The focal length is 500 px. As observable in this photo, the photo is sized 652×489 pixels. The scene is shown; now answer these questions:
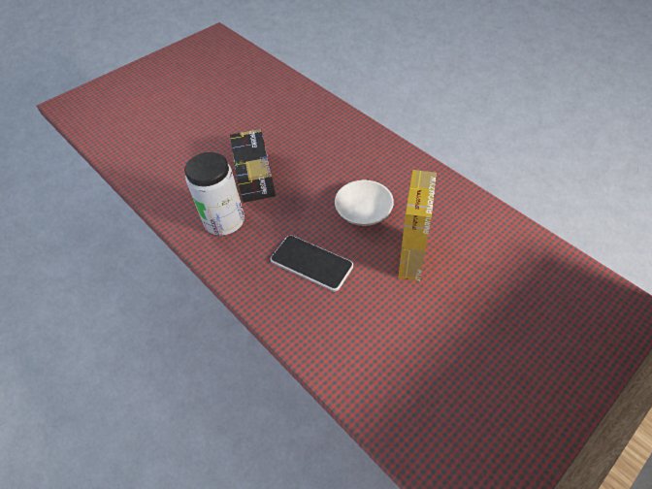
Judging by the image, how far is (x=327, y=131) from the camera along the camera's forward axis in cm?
112.6

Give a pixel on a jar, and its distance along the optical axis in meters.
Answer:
(214, 193), 0.863 meters

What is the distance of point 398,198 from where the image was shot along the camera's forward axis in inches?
39.07

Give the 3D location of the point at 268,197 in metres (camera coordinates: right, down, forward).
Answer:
(-0.116, -0.095, 1.009)

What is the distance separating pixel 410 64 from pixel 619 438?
2.164 m

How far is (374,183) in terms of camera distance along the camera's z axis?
0.981m

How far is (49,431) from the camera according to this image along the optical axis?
4.643 ft

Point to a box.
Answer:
(416, 224)

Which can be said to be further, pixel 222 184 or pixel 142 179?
pixel 142 179

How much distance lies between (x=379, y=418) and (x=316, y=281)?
0.258 meters

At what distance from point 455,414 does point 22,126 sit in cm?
225.3

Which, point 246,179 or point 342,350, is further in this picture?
point 246,179

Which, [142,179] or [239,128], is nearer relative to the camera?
[142,179]

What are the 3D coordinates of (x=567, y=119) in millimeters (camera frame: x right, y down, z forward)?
(1045, -541, 2091)

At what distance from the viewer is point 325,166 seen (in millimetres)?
1058

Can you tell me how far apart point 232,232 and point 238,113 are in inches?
14.40

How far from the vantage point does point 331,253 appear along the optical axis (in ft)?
2.980

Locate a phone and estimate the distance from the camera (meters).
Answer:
(312, 263), 0.897 meters

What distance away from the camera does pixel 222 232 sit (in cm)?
94.5

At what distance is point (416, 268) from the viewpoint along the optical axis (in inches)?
33.13
